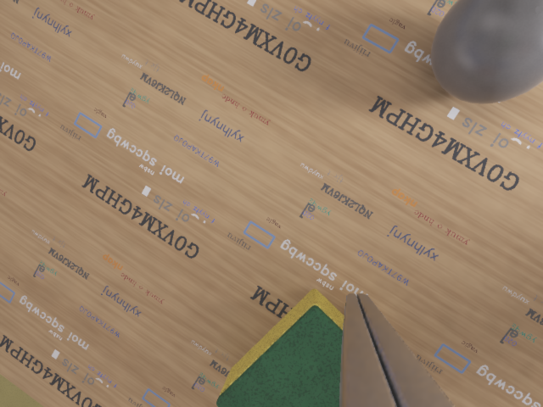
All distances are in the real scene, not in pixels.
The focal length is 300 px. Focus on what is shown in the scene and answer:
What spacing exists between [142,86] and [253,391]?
21.9 centimetres

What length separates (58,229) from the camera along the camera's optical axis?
23.4 centimetres

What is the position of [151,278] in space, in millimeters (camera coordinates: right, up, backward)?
(-91, -57, -226)

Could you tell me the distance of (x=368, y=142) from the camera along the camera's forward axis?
0.657 feet

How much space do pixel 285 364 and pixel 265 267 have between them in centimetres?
6.3

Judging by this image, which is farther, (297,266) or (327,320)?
(297,266)

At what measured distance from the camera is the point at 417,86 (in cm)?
19.4

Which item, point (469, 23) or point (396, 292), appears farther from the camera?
point (396, 292)

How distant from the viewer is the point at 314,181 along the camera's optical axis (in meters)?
0.21

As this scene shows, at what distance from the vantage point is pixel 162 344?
0.23 meters

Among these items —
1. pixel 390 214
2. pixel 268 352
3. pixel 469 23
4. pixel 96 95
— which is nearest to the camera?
pixel 469 23

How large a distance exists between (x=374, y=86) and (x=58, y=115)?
0.23 meters

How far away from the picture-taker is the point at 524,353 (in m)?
0.19

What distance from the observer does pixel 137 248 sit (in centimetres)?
22.6

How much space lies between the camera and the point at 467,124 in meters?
0.19

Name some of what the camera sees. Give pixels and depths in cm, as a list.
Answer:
- ball (489,49): 13.9 cm
- sponge (292,361): 17.7 cm

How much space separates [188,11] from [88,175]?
0.14 meters

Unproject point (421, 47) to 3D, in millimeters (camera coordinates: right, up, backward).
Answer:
(97, 101, -193)
